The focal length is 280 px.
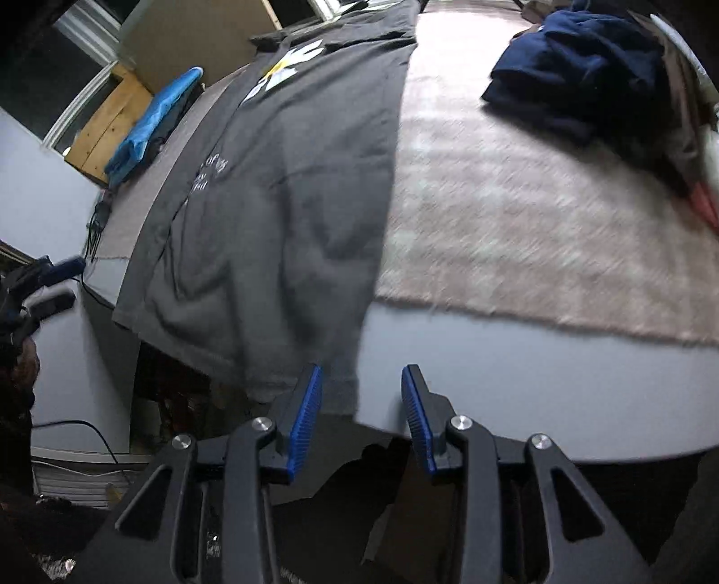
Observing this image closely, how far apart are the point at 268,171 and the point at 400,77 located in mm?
162

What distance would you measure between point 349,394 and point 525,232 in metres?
0.130

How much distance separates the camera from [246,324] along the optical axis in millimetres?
174

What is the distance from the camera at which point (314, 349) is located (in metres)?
0.154

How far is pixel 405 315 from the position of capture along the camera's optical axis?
142 mm

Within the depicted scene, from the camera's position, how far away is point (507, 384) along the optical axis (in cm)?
11.2

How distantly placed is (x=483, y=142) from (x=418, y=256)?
99mm

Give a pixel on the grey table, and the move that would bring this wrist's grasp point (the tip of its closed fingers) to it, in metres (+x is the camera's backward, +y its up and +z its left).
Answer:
[516,373], offset (0.017, 0.000, -0.073)

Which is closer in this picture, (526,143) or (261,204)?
(526,143)

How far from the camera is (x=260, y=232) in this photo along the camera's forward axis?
195 millimetres

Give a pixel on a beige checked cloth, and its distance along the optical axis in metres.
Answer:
[516, 215], 0.132 metres

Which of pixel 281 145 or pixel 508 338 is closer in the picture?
pixel 508 338

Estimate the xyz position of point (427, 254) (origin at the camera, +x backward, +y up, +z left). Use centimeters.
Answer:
(-14.6, 2.3, -3.7)

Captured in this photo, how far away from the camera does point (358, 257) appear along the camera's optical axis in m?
0.160

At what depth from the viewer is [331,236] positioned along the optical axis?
168 millimetres

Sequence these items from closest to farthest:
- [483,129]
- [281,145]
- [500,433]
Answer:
[500,433] → [483,129] → [281,145]

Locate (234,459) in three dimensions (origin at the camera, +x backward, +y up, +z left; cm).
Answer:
(-6.0, -4.5, 3.5)

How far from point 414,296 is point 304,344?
69 mm

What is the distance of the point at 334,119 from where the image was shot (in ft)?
0.685
